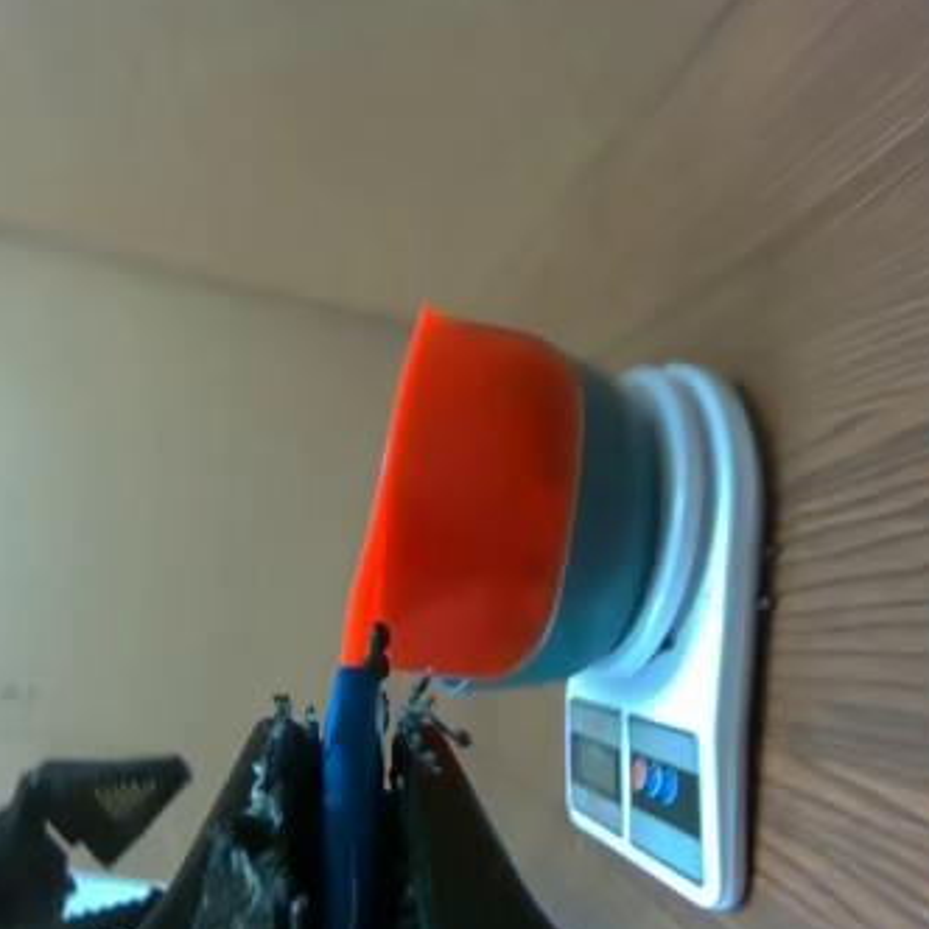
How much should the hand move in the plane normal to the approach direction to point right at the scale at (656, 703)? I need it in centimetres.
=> Right by 11.5 cm; down by 19.0 cm
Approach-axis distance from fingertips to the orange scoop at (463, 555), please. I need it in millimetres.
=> Roughly 208 mm
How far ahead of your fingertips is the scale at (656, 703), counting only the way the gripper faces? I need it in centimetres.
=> Roughly 23.1 cm
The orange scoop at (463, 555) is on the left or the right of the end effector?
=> Right
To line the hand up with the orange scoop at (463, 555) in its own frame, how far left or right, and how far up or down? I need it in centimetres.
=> Right by 2.9 cm; down by 10.3 cm
